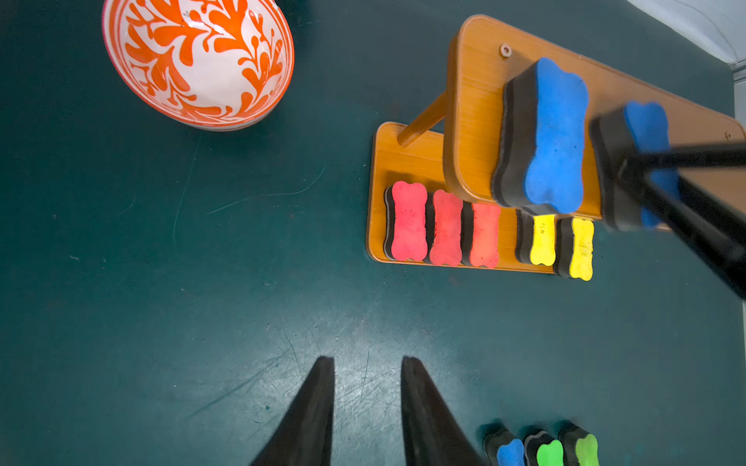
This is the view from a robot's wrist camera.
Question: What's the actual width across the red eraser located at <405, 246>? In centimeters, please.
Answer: 3.6 centimeters

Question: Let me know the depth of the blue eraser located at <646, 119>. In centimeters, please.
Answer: 14.6 centimeters

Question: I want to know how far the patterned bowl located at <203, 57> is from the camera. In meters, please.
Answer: 0.212 meters

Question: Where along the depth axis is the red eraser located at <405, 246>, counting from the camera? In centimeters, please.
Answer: 24.3 centimeters

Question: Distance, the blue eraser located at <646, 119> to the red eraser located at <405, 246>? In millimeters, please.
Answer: 172 millimeters

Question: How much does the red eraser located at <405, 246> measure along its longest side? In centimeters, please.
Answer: 6.9 centimeters

